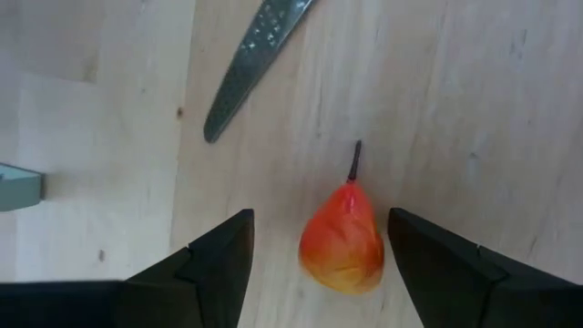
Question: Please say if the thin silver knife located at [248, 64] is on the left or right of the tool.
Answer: Left

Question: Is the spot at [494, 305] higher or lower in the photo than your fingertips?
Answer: Lower

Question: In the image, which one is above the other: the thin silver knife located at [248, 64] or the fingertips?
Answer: The thin silver knife located at [248, 64]

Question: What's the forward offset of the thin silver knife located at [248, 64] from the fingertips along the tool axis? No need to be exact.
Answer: Approximately 2 cm

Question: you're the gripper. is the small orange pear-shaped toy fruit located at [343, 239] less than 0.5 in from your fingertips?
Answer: No

